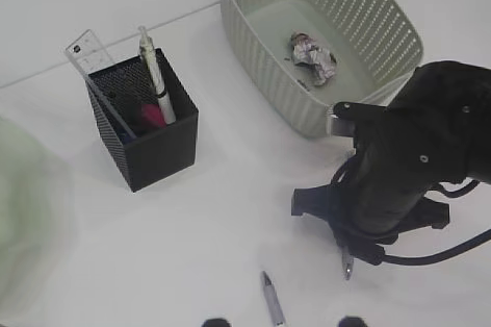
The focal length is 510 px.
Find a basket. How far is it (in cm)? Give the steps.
Position in the image: (375, 44)
Opposite edges: (241, 62), (418, 62)
Size in the image = 418 - 241 = 177 px
Physical size: about 19.0 cm
Depth = focal length * physical size / size in the image = 510 * 19.0 / 177 = 54.7 cm
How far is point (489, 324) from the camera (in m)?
0.55
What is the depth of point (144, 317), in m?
0.48
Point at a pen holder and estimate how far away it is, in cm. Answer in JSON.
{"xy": [164, 151], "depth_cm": 47.6}
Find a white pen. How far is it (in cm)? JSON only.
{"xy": [148, 54], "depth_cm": 44.1}
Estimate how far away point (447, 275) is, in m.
0.56
